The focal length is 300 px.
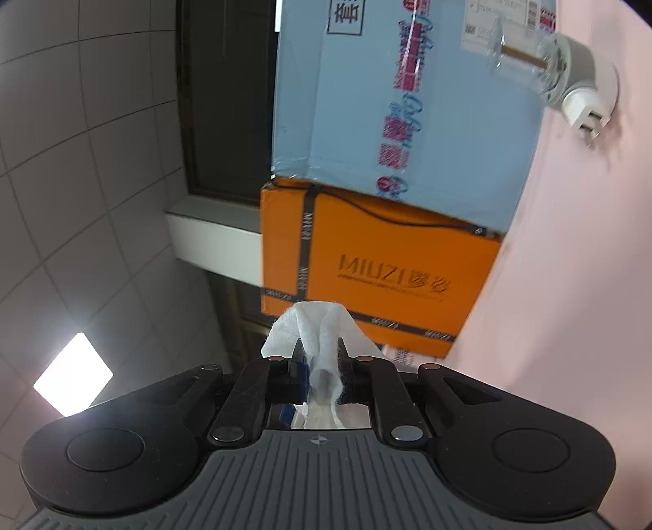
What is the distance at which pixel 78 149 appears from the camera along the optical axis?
51.53 inches

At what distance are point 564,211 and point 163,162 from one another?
252.8 centimetres

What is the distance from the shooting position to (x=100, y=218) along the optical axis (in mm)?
1657

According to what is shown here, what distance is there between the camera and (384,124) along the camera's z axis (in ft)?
0.915

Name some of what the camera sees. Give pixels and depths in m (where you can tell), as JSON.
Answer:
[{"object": "pink counter", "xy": [571, 285], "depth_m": 0.149}, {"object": "wipe", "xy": [318, 326]}]

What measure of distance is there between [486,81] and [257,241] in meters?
2.024

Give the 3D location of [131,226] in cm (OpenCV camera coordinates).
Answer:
(-140.3, -35.2, 196.3)

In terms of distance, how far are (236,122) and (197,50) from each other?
81.0 cm

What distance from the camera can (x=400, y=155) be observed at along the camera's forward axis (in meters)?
0.291

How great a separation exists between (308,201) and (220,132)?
2716 mm

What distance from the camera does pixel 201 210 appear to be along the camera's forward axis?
233.7cm

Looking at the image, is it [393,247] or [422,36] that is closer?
[422,36]

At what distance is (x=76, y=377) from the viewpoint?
1.536 meters

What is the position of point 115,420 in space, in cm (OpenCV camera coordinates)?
(-4.5, 3.3, 5.1)

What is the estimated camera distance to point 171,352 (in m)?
2.788

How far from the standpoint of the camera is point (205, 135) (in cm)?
242.1

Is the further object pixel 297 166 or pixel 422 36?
pixel 297 166
